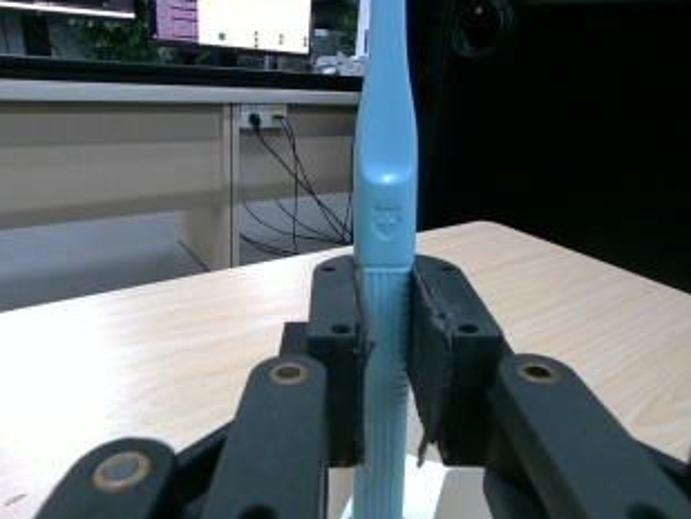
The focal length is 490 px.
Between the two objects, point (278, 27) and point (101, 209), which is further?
point (278, 27)

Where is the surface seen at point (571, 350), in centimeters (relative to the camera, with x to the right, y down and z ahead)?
(18.6, 7.5, 39.8)

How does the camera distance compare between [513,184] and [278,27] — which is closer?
[513,184]

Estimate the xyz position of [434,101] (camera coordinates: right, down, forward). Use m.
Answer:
(0.254, -0.448, 1.382)

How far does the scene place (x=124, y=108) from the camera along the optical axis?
1.283 metres

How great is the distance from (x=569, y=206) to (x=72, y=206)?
1279mm

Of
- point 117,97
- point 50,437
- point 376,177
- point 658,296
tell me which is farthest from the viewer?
point 117,97

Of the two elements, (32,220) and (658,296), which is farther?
(32,220)

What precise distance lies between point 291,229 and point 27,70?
3.810 feet

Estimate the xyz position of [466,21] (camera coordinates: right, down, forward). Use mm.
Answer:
(320, -631, 1284)

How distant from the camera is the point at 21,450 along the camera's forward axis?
0.833 feet

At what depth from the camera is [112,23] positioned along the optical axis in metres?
2.134

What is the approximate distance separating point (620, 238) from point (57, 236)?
206.0 cm

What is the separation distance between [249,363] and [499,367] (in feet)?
0.960

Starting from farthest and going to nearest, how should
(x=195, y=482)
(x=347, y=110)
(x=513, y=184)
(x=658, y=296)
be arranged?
(x=347, y=110) > (x=513, y=184) > (x=658, y=296) > (x=195, y=482)

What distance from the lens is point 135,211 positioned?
1.420m

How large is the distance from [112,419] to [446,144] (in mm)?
1302

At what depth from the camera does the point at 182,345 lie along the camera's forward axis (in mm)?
355

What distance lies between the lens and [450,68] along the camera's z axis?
1369 millimetres

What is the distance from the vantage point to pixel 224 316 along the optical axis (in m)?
0.400

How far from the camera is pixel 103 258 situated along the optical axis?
190.0 cm

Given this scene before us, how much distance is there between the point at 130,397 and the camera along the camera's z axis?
0.300 metres

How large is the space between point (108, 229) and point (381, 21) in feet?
7.664
